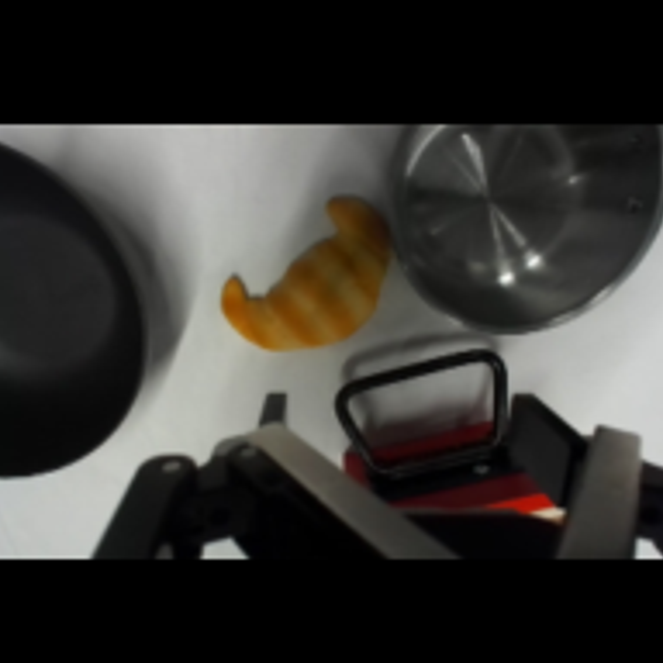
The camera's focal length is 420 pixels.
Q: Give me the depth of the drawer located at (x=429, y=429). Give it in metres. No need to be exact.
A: 0.29m
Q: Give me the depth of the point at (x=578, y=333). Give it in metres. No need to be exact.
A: 0.28m
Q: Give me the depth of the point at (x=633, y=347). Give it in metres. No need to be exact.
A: 0.28m
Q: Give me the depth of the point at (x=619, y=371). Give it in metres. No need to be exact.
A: 0.29m
